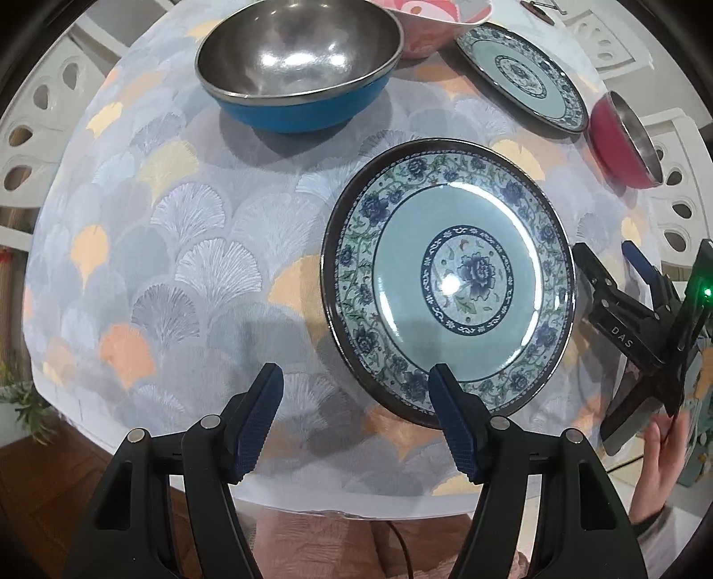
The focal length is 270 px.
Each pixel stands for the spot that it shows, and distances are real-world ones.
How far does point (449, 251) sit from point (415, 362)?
2.58 inches

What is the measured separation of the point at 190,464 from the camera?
5.5cm

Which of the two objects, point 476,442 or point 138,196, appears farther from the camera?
point 138,196

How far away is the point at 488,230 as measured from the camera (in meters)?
0.153

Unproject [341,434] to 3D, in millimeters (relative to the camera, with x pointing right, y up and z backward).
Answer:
(-7, -82, -149)

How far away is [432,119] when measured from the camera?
0.165 metres

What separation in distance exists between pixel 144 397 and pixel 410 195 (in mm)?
213

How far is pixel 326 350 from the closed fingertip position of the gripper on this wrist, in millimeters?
24

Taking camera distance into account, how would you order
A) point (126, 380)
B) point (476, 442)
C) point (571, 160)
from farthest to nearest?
point (571, 160), point (126, 380), point (476, 442)

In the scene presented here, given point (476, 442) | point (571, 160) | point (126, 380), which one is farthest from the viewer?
point (571, 160)

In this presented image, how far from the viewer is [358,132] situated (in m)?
0.158

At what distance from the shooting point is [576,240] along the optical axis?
0.564ft

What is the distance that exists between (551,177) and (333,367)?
23.1cm

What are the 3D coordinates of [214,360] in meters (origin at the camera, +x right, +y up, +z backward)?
(-0.081, -0.037, -0.142)

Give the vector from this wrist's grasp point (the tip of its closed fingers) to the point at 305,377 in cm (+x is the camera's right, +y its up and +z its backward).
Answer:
(-2.7, -1.0, -1.7)

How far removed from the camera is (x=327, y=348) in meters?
0.149

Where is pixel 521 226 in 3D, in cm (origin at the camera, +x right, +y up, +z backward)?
(11.2, 4.7, -15.5)

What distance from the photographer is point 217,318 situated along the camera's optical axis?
0.144 meters

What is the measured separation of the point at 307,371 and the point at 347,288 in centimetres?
5.2

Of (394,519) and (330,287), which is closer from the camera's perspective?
(330,287)

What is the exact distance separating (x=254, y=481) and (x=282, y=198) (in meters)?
0.182

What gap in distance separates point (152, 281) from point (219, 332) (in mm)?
59

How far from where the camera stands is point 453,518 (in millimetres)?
157

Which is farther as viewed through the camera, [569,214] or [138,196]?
[569,214]

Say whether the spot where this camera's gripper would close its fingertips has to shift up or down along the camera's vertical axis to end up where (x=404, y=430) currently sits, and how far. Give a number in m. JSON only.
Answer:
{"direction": "down", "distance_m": 0.047}

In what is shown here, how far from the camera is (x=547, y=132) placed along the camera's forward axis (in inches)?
7.03

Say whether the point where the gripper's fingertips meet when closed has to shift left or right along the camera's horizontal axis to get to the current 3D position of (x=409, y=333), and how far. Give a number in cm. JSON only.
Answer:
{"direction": "right", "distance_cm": 3.0}
